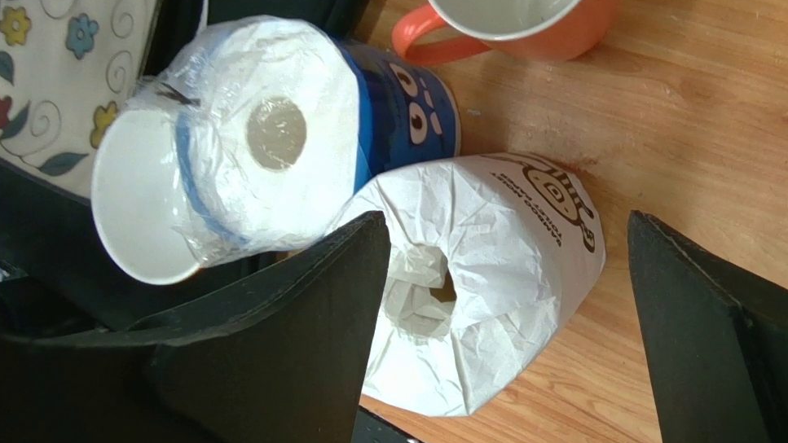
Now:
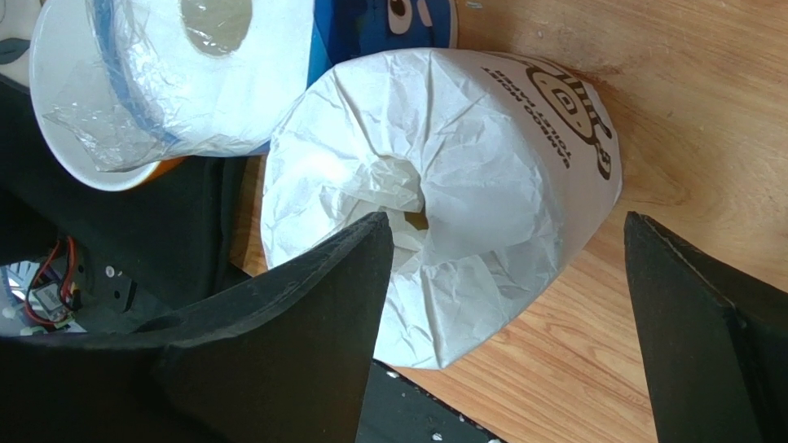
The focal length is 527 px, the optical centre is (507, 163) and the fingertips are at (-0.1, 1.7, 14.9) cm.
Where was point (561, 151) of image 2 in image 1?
[554, 233]
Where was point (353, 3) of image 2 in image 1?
[386, 125]
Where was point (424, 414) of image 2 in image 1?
out of view
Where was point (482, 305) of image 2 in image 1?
[500, 358]
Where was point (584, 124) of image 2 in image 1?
[570, 209]
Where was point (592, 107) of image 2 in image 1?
[576, 193]
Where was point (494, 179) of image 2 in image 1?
[505, 258]
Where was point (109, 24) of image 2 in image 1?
[196, 151]
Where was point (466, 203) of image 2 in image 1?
[485, 278]
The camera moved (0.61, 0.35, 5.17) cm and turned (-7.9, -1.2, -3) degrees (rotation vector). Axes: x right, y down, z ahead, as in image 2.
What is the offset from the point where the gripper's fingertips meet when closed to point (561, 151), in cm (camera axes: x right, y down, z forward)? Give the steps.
Same point in image 1: (554, 233)
Lens distortion: small
Without the rotation = (554, 233) rotated by (7.9, 1.2, 3) degrees = (563, 163)
Disparity in y = 163 - 151 = 12 px
Pixels from centre = 163 - 163 = 0 px
Depth = (focal length * move down - pixels from centre * move ahead) / disparity = (527 * 0.35 - 0 * 5.17) / 12 = (184.45 - 0) / 12 = 184.45 / 12 = 15.4 cm
Right of the camera = (x - centre x) * depth / focal length = (561 - 507) * 15.4 / 527 = 1.6 cm
Down from the camera = (y - centre y) * depth / focal length = (151 - 163) * 15.4 / 527 = -0.4 cm
From the fingertips = (right, down, depth) - fingertips = (1.6, -0.4, 15.4) - (-0.1, 1.7, 14.9) = (1.7, -2.1, 0.5) cm
Is that point where the fingertips would close? no
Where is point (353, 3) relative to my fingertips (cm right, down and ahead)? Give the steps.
Same point in image 1: (386, 125)
Lens distortion: small
Without the rotation = (386, 125) rotated by (7.9, 1.2, 3) degrees = (399, 45)
Disparity in x = 399 - 353 = 46 px
Pixels from centre = 399 - 507 = -108 px
Depth = (focal length * move right - pixels from centre * move ahead) / disparity = (527 * 0.61 - (-108) * 5.17) / 46 = (321.47 - (-558.36)) / 46 = 879.83 / 46 = 19.1 cm
Right of the camera = (x - centre x) * depth / focal length = (353 - 507) * 19.1 / 527 = -5.6 cm
Down from the camera = (y - centre y) * depth / focal length = (3 - 163) * 19.1 / 527 = -5.8 cm
From the fingertips = (right, down, depth) - fingertips = (-5.6, -5.8, 19.1) - (-0.1, 1.7, 14.9) = (-5.5, -7.5, 4.2) cm
Is that point where the fingertips would close? no
